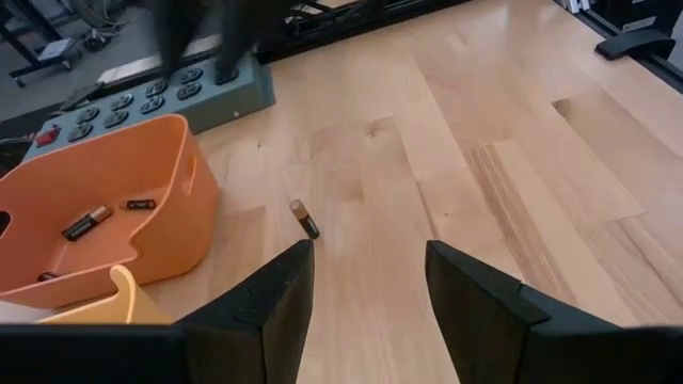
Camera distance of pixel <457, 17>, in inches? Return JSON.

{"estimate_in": 18.0}

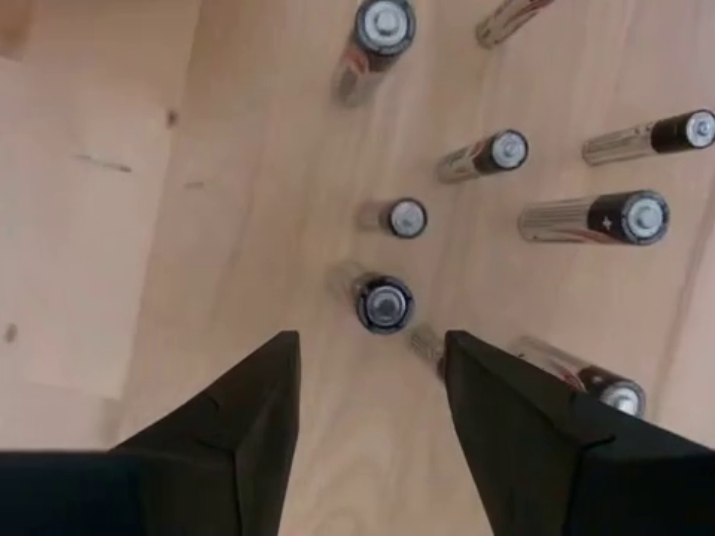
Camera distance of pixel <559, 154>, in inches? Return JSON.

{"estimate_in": 6.6}

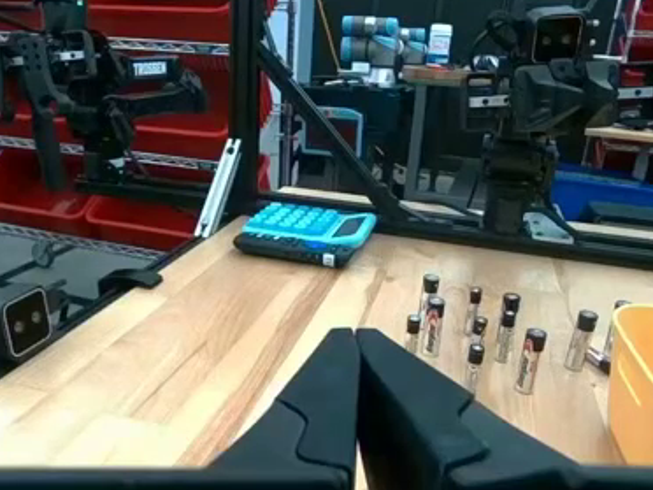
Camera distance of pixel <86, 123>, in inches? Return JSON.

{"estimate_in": 32.5}

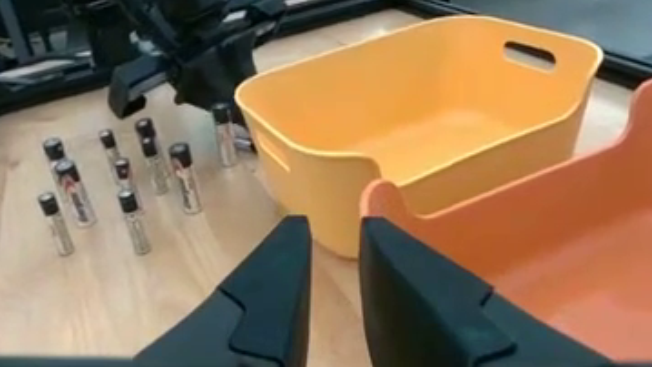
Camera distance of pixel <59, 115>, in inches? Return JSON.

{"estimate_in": 23.6}

